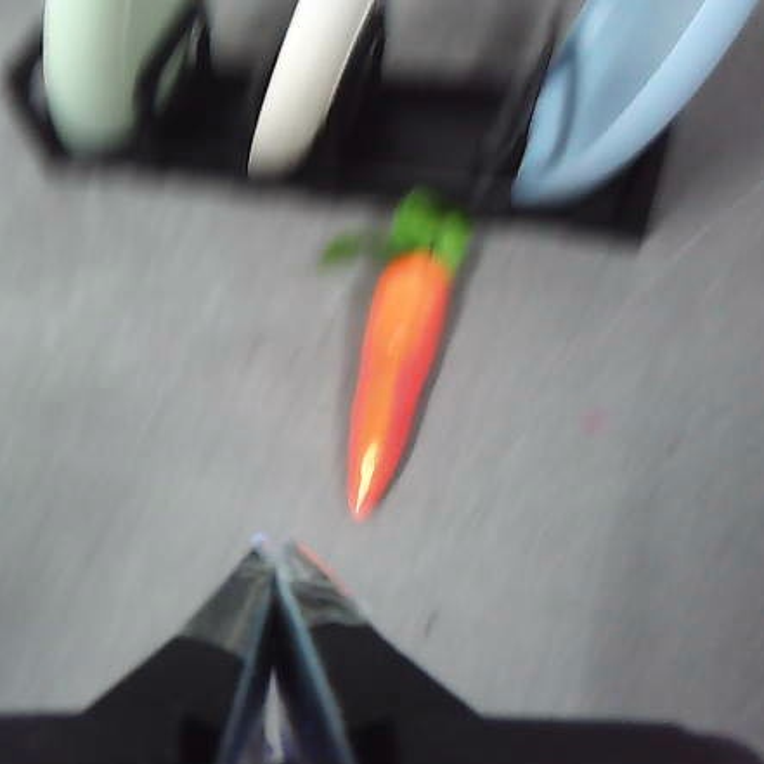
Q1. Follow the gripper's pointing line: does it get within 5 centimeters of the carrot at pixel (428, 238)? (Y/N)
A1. N

